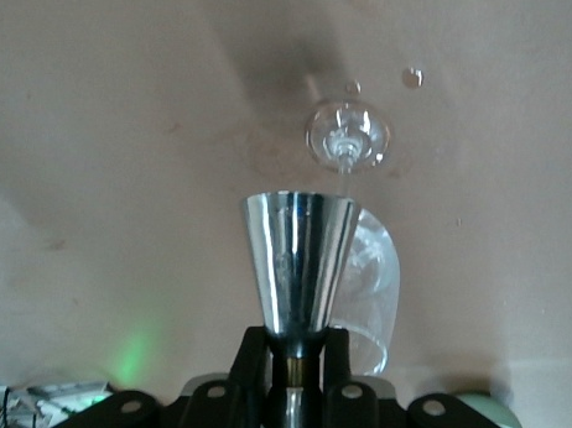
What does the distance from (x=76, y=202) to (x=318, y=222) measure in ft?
1.34

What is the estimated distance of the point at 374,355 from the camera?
0.26 m

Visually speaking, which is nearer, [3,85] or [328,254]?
[328,254]

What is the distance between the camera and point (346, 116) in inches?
14.65

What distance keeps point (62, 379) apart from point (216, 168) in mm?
547

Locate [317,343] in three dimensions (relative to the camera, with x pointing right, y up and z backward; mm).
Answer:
(10, -40, -150)

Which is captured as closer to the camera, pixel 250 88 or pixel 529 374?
pixel 250 88

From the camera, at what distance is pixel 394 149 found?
0.39m

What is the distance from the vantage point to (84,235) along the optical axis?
0.53m

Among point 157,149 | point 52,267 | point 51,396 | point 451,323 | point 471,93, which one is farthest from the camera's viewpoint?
point 51,396

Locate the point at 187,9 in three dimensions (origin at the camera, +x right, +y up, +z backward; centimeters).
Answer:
(-6.8, 14.3, -33.4)

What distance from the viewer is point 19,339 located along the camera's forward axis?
71.5 centimetres

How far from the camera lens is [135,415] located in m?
0.11

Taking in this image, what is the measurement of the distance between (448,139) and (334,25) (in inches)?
5.08

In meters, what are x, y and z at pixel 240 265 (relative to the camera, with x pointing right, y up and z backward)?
(-0.048, -0.055, -0.526)

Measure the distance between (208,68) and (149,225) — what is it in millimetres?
200

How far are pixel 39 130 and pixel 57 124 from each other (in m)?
0.02

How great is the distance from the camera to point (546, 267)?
45.8 cm

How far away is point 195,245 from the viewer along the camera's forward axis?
513 millimetres

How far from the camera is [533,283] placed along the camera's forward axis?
0.48 m

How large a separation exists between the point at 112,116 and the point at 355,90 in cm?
20.5

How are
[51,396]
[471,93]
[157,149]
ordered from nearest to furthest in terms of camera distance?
[471,93]
[157,149]
[51,396]

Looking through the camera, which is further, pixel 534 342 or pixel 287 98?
pixel 534 342
